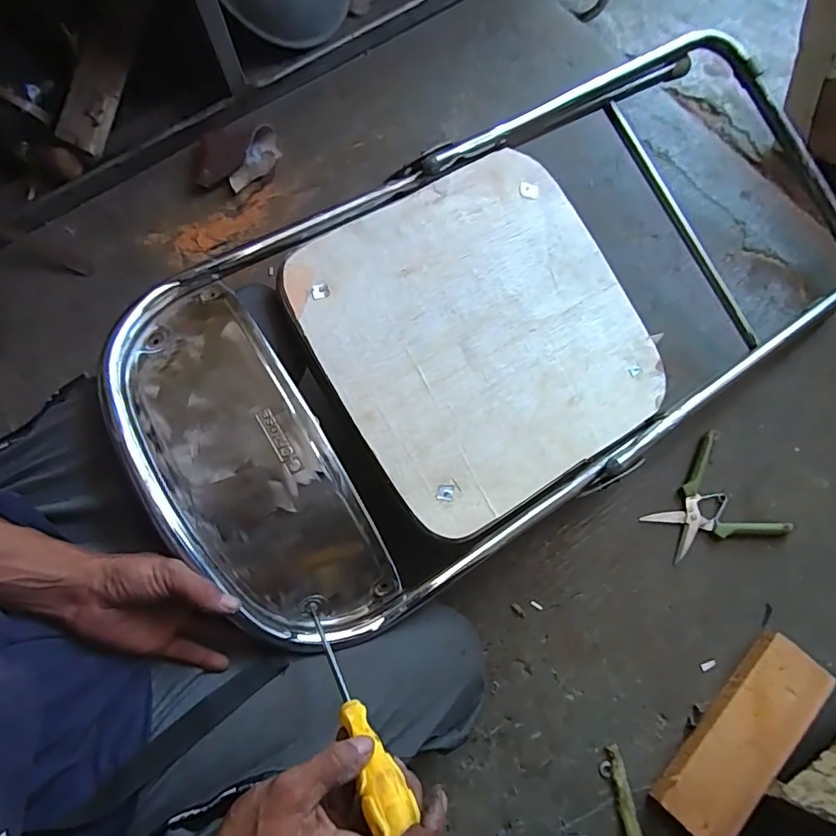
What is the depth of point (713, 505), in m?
0.655
